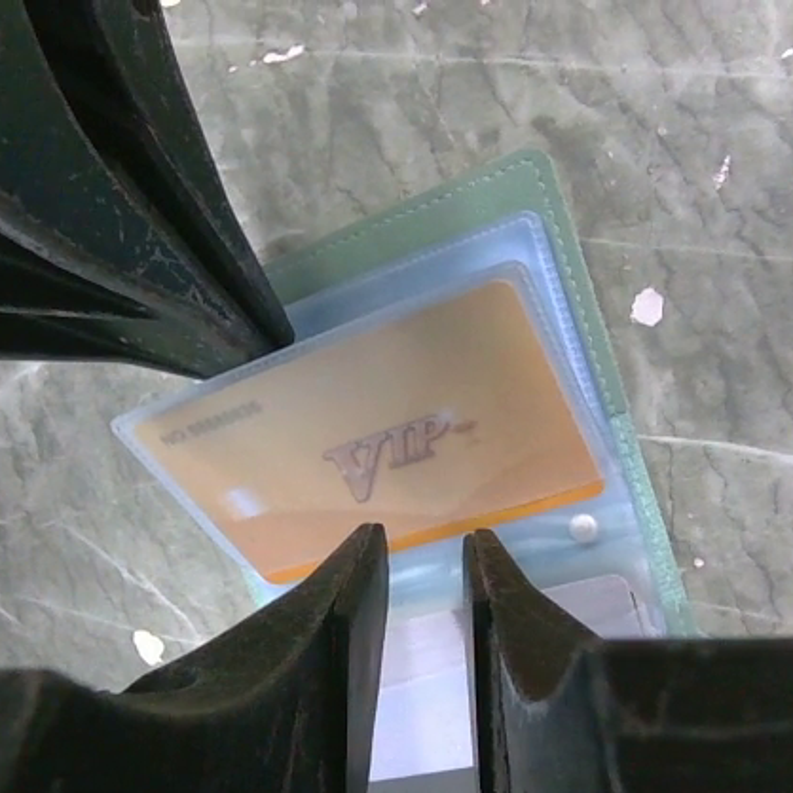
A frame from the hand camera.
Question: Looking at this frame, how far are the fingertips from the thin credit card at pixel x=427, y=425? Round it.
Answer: About 2 cm

